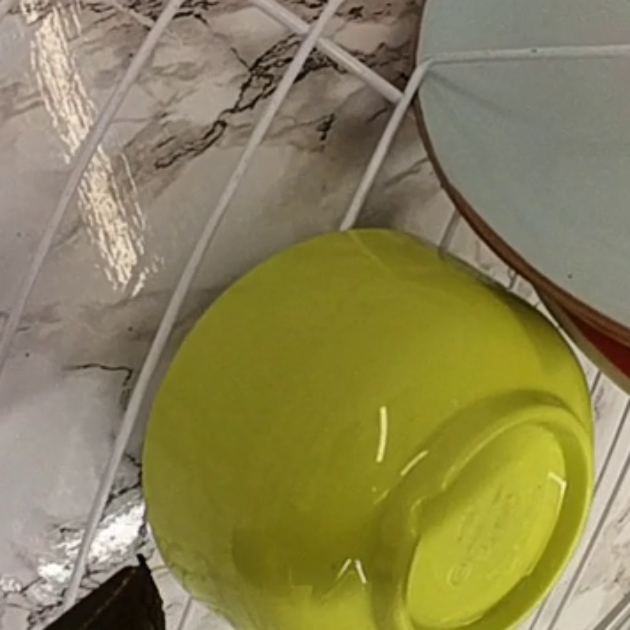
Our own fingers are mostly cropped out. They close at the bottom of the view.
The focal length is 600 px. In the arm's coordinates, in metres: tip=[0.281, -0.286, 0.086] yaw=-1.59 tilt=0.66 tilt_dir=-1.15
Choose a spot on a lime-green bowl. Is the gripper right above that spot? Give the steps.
Lime-green bowl: at (368, 472)
Spot straight below the gripper: (394, 595)
Gap right in the picture: about 0.000 m
Gap up in the picture: about 0.023 m
Picture right, in the arm's axes = (cos(yaw), sin(yaw)) = (cos(-1.59), sin(-1.59)) = (-0.019, -1.000)
Picture up, in the arm's axes = (-sin(yaw), cos(yaw)) = (1.000, -0.019)
Move = gap right * picture right + gap up * picture up = 0.000 * (-0.019, -1.000) + 0.023 * (1.000, -0.019) = (0.023, 0.000) m
New position = tip + move = (0.281, -0.286) + (0.023, 0.000) = (0.304, -0.286) m
Distance to move = sqrt(0.023^2 + 0.000^2) = 0.023 m
Lined up (within 0.02 m)? 0.023 >= 0.02, so no
